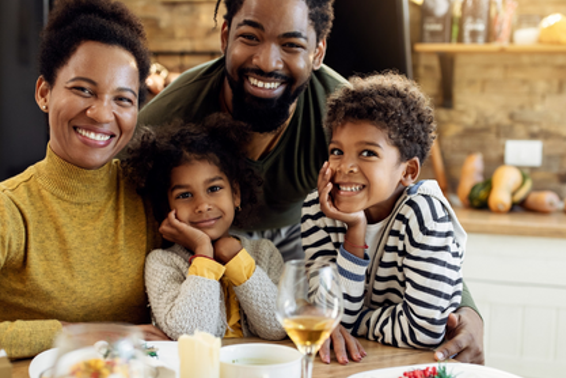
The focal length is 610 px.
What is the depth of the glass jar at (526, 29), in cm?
279.5
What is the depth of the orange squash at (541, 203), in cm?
270.3
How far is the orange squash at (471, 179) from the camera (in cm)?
283.4
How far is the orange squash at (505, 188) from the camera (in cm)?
270.7
